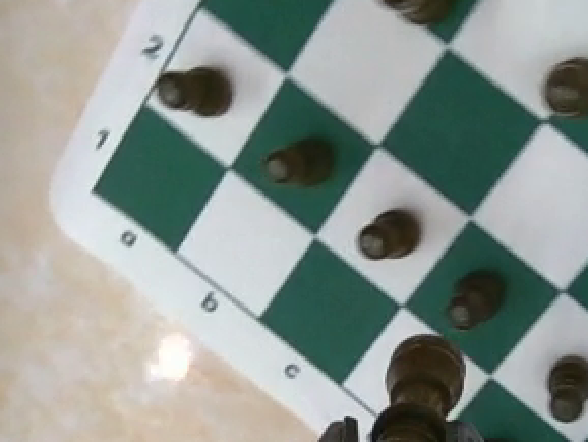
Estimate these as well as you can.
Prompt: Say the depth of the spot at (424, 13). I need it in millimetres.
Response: 234 millimetres

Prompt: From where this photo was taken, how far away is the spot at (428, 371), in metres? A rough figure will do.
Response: 0.16 metres

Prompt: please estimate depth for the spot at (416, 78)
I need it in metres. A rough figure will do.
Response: 0.25 metres

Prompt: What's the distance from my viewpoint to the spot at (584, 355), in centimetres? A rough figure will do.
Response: 24 centimetres

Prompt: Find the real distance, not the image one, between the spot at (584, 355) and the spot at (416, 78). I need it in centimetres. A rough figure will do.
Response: 10 centimetres

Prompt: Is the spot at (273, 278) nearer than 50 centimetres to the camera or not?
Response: yes

